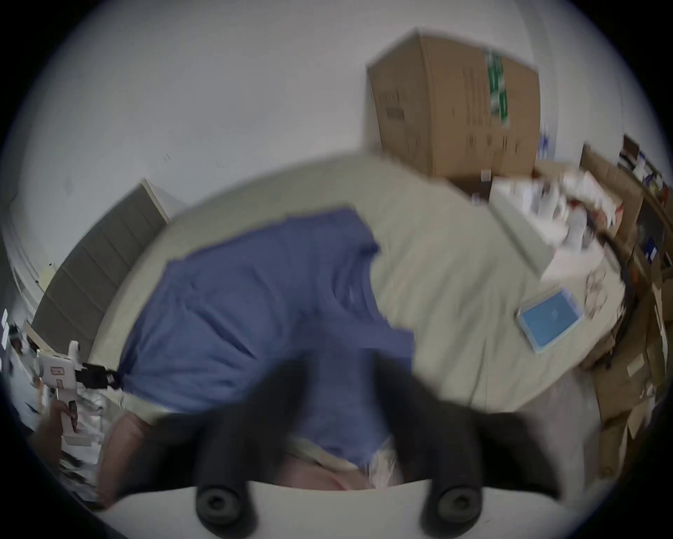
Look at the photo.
please estimate depth for the point at [319, 296]
Give it in centimetres.
Answer:
Estimated at 28.5 centimetres.
Report the depth value at the point at [402, 339]. Give it in centimetres.
Answer:
The camera is 21.9 centimetres from the point at [402, 339].
Depth of the point at [439, 248] minus depth of the point at [331, 285]? Give it in centimetres.
Answer:
by 4.4 centimetres
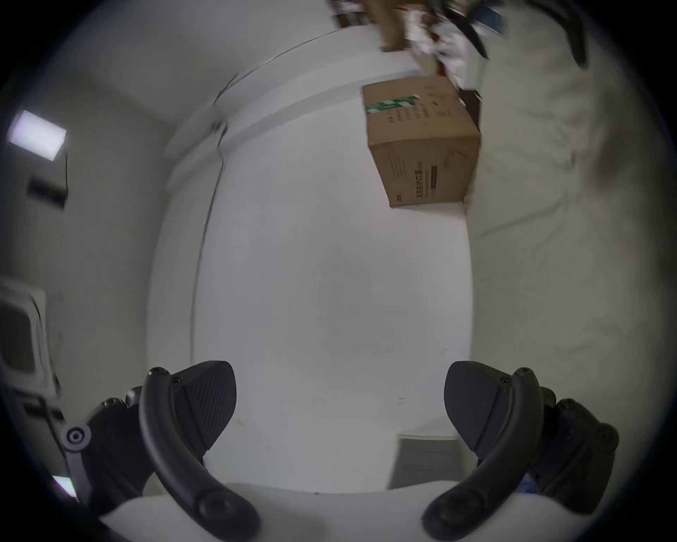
please estimate depth for the point at [450, 264]
Give it in centimetres.
Answer:
Estimated at 107.3 centimetres.
Report the depth value at the point at [195, 332]. Give it in centimetres.
Answer:
The camera is 176.6 centimetres from the point at [195, 332].
Depth of the point at [191, 312] minus depth of the point at [445, 257]? Give it in centimetres.
Answer:
by 74.9 centimetres
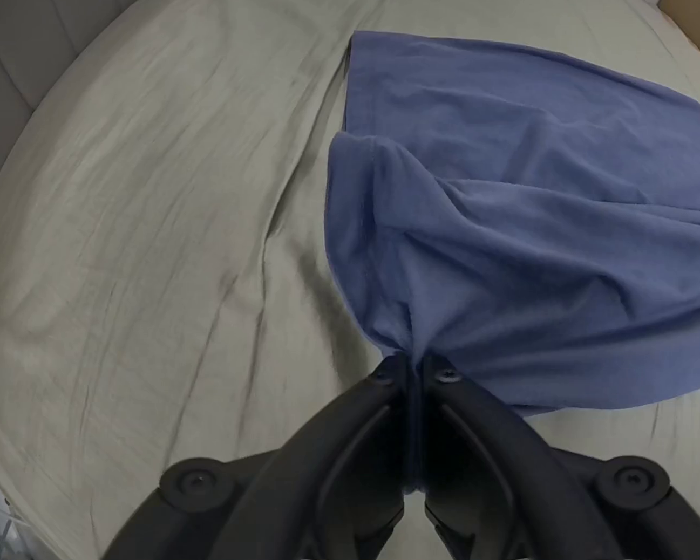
please estimate depth for the point at [452, 138]
Give it in centimetres.
Answer:
Estimated at 17.4 centimetres.
Report the depth value at the point at [640, 222]. Give it in centimetres.
Answer:
The camera is 13.4 centimetres from the point at [640, 222].
Depth of the point at [307, 223] minus depth of the point at [430, 271]? Give it in centimetres.
Answer:
by 2.6 centimetres
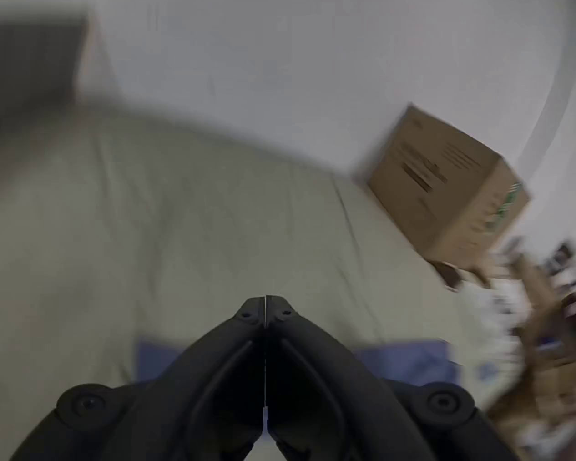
please estimate depth for the point at [215, 56]
Give it in centimetres.
Answer:
Estimated at 81.1 centimetres.
Report the depth value at the point at [212, 99]. Give it in centimetres.
Answer:
The camera is 93.0 centimetres from the point at [212, 99].
Depth of the point at [352, 119] minus depth of the point at [383, 286]? Give it in centimetres.
Answer:
by 46.6 centimetres
